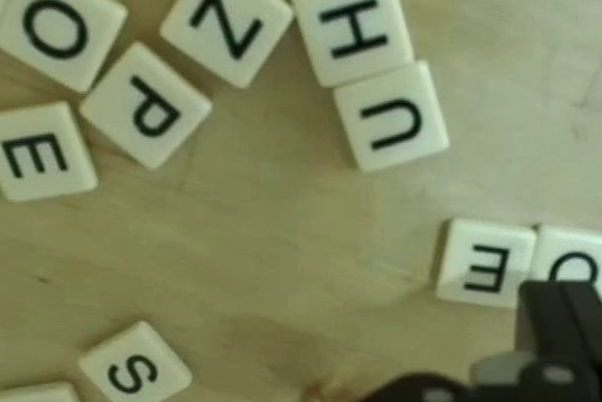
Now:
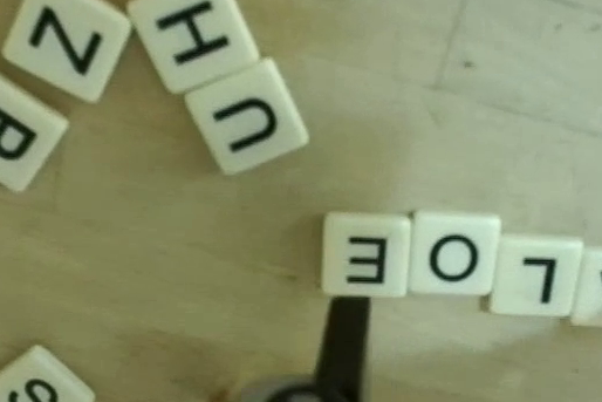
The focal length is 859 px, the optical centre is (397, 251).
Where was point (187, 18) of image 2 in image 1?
[351, 13]
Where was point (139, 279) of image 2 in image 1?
[256, 266]
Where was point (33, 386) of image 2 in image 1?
[134, 361]
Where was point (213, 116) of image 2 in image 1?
[359, 113]
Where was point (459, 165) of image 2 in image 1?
[592, 184]
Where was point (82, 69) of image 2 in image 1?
[237, 54]
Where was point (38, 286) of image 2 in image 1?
[153, 264]
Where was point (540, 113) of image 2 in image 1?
out of view
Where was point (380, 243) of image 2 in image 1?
[502, 253]
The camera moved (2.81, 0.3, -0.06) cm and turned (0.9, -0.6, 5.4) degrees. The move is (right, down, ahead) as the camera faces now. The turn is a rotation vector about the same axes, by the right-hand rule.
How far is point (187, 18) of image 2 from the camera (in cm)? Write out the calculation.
In image 1: (351, 13)
Lens distortion: small
With the camera's turn undone = (351, 13) rotated by (-0.9, 0.6, -5.4) degrees = (339, 33)
Shift in x = 339 - 187 = 152 px
Pixels from centre = 339 - 397 = -58 px
Depth = (focal length * move right - pixels from centre * move ahead) / shift = (859 * 2.81 - (-58) * (-0.06)) / 152 = (2413.79 - 3.48) / 152 = 2410.31 / 152 = 15.9 cm
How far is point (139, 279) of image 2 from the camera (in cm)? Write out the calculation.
In image 1: (256, 266)
Lens distortion: small
With the camera's turn undone = (256, 266) rotated by (-0.9, 0.6, -5.4) degrees = (268, 292)
Shift in x = 268 - 139 = 129 px
Pixels from centre = 268 - 397 = -129 px
Depth = (focal length * move right - pixels from centre * move ahead) / shift = (859 * 2.81 - (-129) * (-0.06)) / 129 = (2413.79 - 7.74) / 129 = 2406.05 / 129 = 18.7 cm
